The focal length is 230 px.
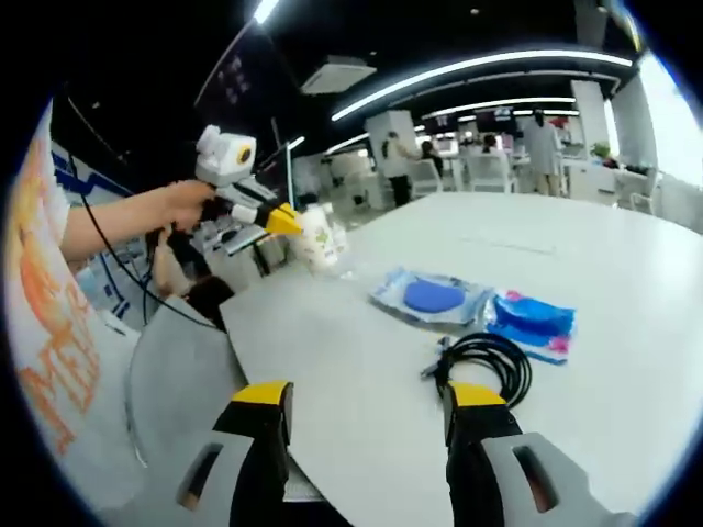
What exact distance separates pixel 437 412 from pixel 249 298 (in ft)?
1.860

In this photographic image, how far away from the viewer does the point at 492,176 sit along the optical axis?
7.261 ft

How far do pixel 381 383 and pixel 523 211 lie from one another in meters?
0.741

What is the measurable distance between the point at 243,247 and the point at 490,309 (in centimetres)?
66.9

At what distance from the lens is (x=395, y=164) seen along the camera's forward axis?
122.88 inches

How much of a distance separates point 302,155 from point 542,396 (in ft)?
17.891

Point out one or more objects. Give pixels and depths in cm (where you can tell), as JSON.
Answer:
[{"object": "black cable coil", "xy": [483, 359]}, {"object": "blue pad package", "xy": [431, 296], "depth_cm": 37.5}, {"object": "blue packet", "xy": [533, 318], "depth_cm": 24.0}]

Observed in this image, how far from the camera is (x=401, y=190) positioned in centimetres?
331.4

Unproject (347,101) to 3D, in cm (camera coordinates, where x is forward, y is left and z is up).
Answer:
(367.6, 31.1, 343.7)

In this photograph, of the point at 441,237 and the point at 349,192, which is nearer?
the point at 441,237

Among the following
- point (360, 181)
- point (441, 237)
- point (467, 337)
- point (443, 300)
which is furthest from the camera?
point (360, 181)

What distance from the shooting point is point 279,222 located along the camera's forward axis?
0.908 ft

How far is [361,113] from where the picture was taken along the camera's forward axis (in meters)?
4.247

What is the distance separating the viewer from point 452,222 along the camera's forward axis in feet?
2.314

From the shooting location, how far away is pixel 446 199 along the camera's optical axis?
1.008 metres

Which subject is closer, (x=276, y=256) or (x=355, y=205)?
(x=276, y=256)

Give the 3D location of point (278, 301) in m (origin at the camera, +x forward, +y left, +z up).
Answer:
(0.537, 0.206, -0.066)

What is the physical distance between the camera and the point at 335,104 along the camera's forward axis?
372.3 centimetres
